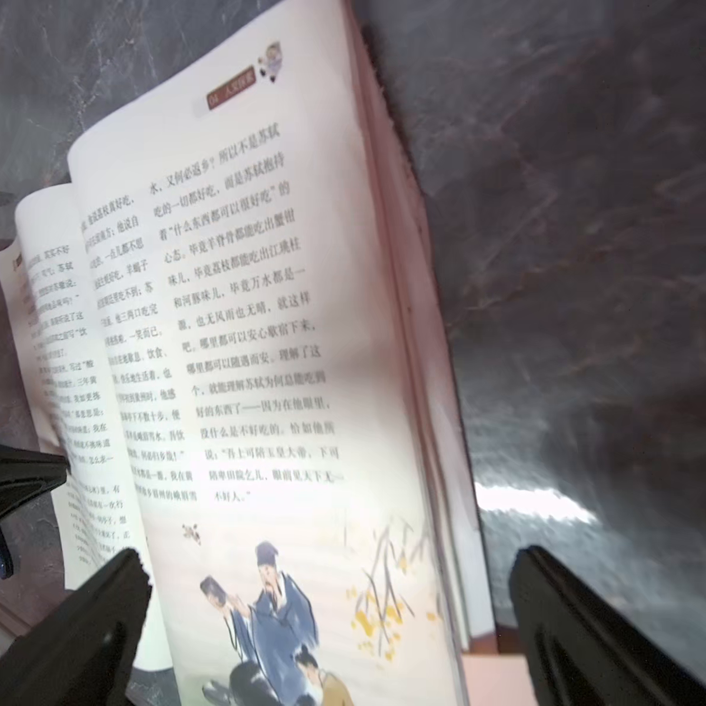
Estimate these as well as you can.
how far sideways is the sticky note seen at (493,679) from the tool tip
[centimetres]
right by 5.7

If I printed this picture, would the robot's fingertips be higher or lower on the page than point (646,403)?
lower

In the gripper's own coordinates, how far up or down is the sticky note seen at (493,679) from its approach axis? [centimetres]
down by 6.5

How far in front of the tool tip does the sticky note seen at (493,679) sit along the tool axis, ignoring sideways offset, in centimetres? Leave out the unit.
1.1

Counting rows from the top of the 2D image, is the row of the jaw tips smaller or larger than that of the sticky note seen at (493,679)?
smaller

